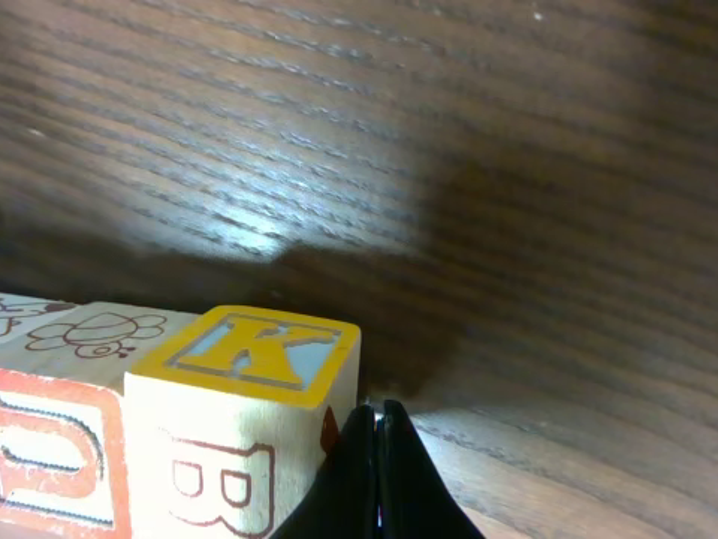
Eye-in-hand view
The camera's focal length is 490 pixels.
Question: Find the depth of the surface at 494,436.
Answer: 10.2 centimeters.

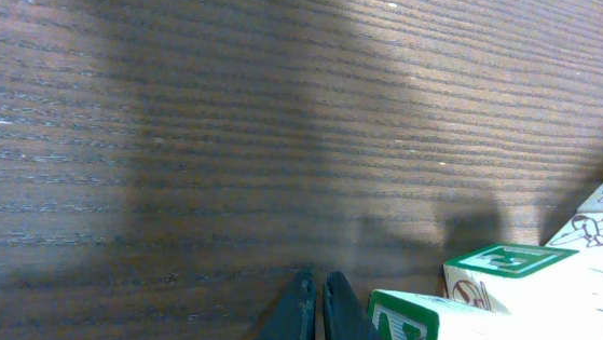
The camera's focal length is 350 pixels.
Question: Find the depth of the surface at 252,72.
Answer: 9.9 centimeters.

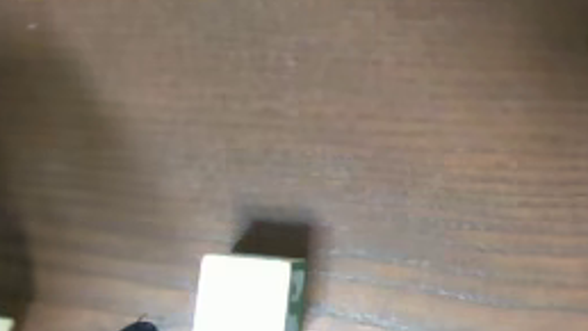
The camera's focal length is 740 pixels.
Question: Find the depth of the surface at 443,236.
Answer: 27.6 centimeters.

